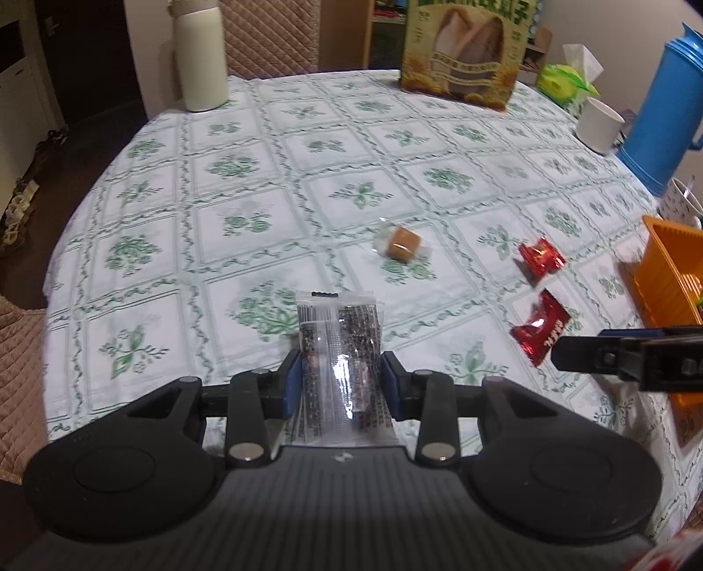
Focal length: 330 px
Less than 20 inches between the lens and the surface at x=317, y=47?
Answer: No
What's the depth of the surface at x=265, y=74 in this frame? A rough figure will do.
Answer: ~36 inches
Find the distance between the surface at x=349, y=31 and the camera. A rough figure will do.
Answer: ~33 inches
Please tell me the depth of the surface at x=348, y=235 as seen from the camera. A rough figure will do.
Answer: ~10 inches
